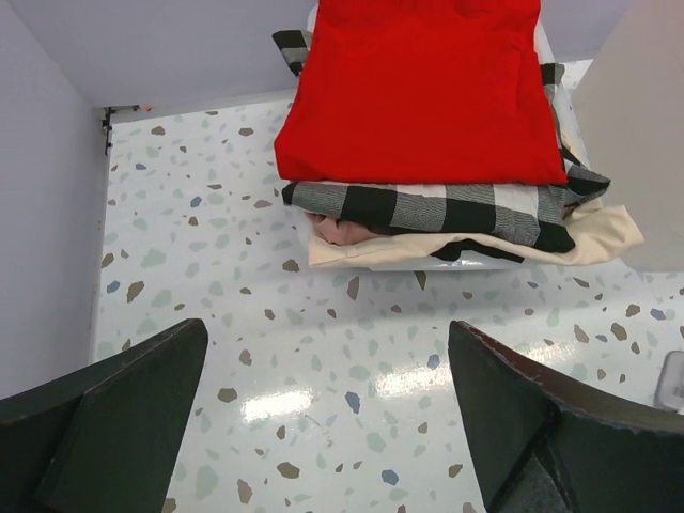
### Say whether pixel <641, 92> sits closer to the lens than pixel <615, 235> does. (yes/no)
no

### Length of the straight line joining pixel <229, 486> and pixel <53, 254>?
30.1 cm

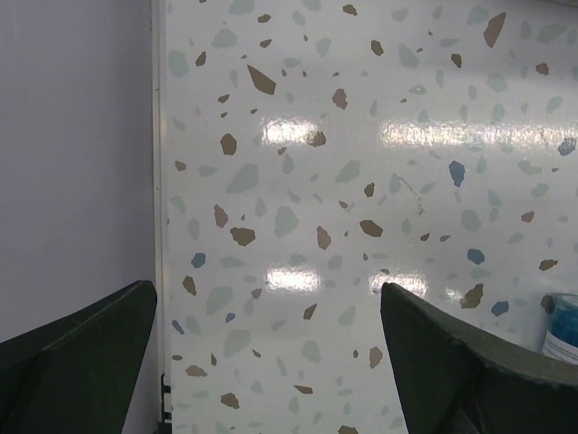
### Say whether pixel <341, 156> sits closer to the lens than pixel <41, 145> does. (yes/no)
no

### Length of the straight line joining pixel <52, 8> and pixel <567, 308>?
42.7 cm

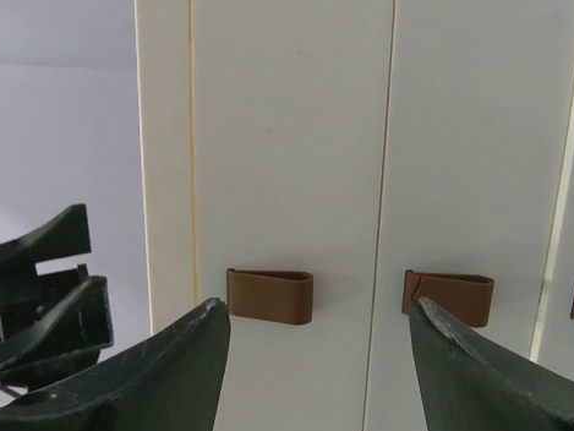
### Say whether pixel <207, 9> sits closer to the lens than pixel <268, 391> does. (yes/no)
yes

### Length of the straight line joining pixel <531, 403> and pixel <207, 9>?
17.1 cm

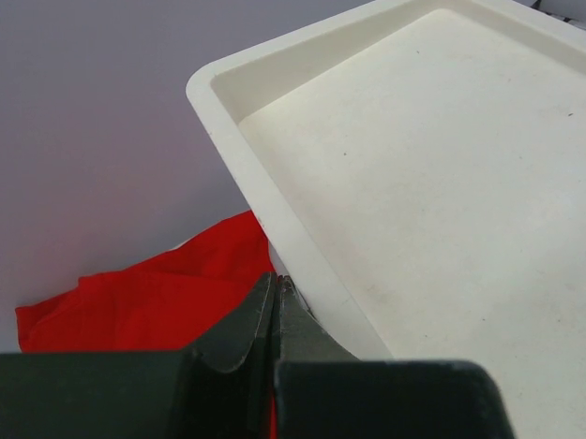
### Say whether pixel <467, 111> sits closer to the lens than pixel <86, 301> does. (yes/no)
yes

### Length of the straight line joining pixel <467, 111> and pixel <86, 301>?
33.4 cm

